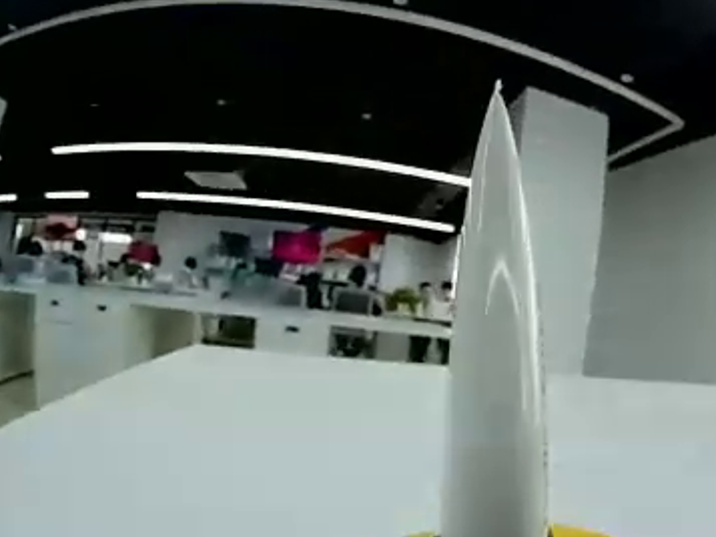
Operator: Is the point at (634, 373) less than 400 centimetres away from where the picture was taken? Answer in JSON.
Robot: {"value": true}
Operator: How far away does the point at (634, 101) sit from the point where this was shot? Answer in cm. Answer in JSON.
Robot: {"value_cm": 254.2}
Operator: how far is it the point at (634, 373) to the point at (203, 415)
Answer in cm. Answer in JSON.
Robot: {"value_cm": 353.2}
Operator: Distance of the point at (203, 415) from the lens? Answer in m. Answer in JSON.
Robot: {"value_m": 0.412}
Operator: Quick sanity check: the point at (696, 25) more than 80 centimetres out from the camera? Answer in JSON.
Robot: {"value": true}
